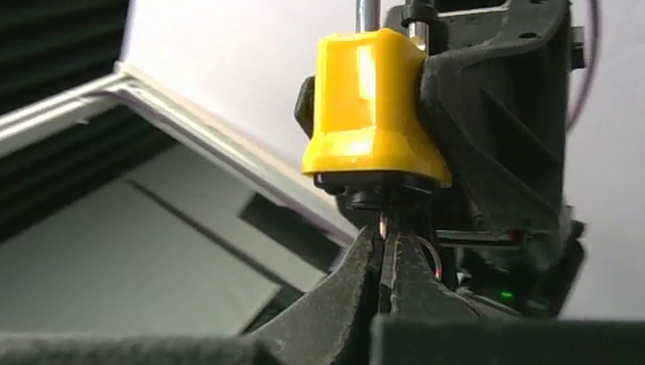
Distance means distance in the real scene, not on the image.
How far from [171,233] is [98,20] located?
1.137 m

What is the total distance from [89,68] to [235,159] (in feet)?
6.131

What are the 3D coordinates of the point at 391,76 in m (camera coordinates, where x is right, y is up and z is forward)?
(0.015, 0.023, 0.125)

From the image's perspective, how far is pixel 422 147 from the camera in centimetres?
13.1

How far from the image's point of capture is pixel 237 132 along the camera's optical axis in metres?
0.882

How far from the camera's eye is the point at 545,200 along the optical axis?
0.539 feet

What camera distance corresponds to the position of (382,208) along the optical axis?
13.7cm

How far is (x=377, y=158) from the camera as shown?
12.1cm

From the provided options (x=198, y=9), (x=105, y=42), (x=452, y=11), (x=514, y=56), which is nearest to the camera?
(x=514, y=56)

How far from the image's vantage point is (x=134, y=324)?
2728 mm

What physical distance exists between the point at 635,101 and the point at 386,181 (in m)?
0.589

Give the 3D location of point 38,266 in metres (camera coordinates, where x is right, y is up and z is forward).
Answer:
(-1.262, -0.378, 2.825)

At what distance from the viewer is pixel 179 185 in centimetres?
337.3

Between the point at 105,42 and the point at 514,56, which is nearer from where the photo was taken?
the point at 514,56

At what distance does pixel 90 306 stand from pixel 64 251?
1.069ft

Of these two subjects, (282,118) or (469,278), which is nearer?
(469,278)

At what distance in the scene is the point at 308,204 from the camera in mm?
830
